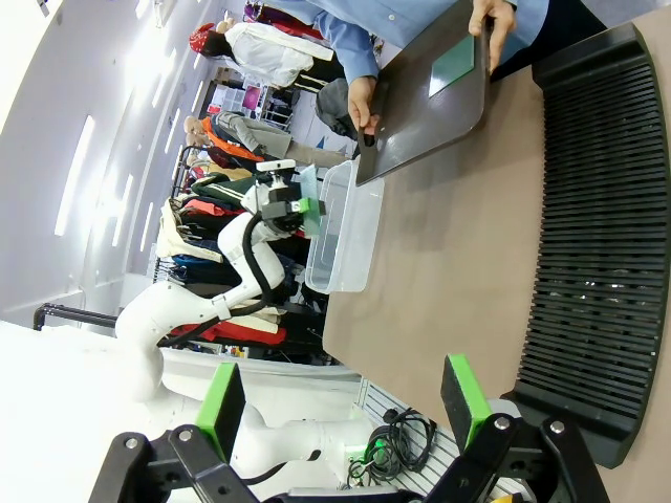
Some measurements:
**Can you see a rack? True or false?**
true

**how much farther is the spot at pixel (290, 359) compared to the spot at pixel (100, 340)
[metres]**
Roughly 0.63 m.

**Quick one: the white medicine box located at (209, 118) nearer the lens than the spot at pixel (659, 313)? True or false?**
I can't find the white medicine box in this picture.

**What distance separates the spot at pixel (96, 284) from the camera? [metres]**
Somewhere near 4.27 m.

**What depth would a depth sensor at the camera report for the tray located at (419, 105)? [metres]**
Around 0.61 m.

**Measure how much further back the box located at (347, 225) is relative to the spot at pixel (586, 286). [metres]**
Around 0.50 m, I think.

